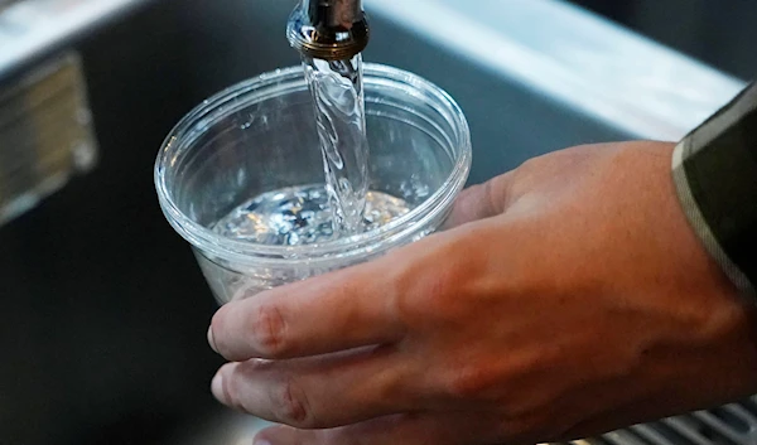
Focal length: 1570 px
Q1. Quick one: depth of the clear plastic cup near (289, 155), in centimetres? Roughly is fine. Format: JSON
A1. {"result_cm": 59}

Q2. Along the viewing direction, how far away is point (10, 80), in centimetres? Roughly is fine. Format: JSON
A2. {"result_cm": 63}

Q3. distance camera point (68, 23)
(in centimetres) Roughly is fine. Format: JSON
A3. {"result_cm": 65}

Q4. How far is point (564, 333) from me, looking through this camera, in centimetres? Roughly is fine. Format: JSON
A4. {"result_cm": 46}

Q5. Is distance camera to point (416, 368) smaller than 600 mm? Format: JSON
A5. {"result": true}

